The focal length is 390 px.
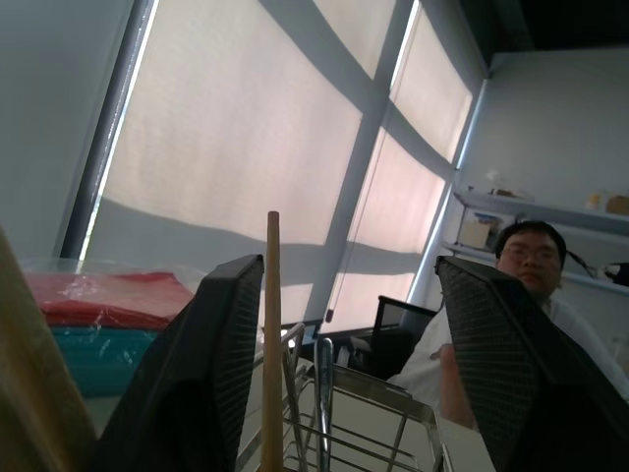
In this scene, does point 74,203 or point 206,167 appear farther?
point 206,167

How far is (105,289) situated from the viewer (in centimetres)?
46.3

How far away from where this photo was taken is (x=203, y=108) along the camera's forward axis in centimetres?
110.5

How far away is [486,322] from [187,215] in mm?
1168

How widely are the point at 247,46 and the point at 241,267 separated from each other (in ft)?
4.090

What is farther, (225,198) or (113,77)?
(225,198)

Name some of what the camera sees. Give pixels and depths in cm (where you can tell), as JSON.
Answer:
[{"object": "wooden chopstick", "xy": [272, 335]}, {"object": "person", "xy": [531, 266], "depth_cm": 107.0}]

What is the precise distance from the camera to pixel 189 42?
101.9 centimetres

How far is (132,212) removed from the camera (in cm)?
101.8

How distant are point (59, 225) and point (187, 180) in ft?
1.174

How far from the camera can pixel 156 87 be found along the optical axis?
979 mm

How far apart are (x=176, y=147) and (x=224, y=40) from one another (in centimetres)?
33.8

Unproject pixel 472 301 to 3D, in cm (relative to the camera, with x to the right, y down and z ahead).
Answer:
(3.4, 1.4, 8.4)

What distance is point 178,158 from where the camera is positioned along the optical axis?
1.083 meters

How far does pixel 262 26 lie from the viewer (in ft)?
3.948

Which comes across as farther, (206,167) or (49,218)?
(206,167)

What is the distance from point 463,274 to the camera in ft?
0.293

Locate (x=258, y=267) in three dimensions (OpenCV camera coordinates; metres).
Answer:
(-0.014, 0.008, 0.098)
